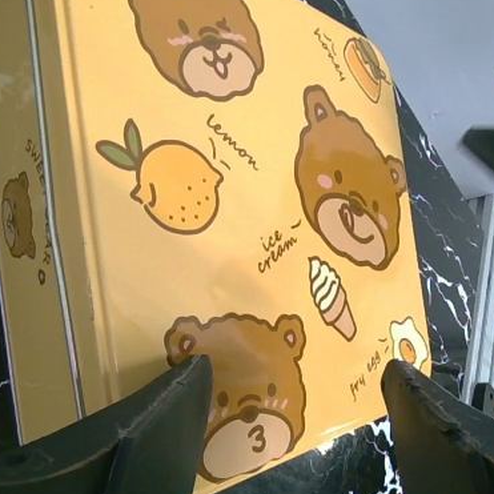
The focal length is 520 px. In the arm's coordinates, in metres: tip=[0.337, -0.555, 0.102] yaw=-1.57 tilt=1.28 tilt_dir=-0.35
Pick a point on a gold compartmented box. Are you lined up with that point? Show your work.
Gold compartmented box: at (191, 139)
Spot straight below the gripper: (237, 377)
Error right in the picture ≈ -0.027 m
Error up in the picture ≈ 0.070 m
Picture right, in the arm's axes = (cos(yaw), sin(yaw)) = (cos(-1.57), sin(-1.57)) = (0.001, -1.000)
Picture up, in the arm's axes = (-sin(yaw), cos(yaw)) = (1.000, 0.001)
Move = error right · picture right + error up · picture up = -0.027 · (0.001, -1.000) + 0.070 · (1.000, 0.001) = (0.070, 0.027) m
New position = tip + move = (0.337, -0.555) + (0.070, 0.027) = (0.407, -0.528) m
Distance to move = √(0.070² + 0.027²) = 0.075 m
Lined up (within 0.02 m)? 0.075 ≥ 0.02, so no
